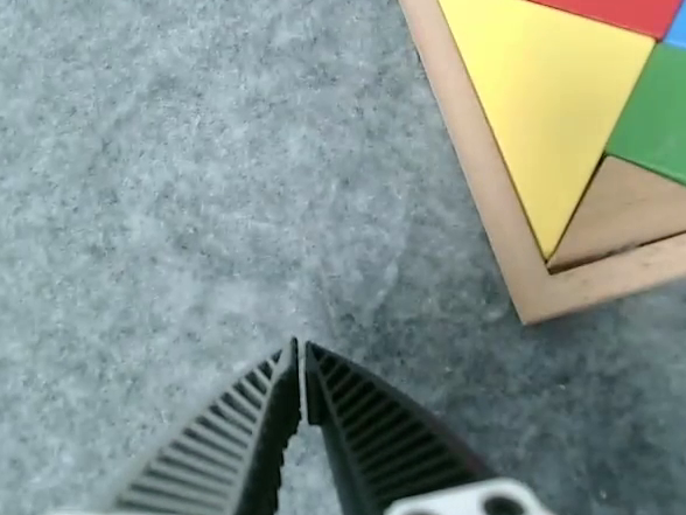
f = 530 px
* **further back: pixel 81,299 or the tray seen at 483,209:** pixel 81,299
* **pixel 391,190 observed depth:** 0.16m
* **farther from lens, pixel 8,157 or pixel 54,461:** pixel 8,157
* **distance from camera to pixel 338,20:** 0.18m
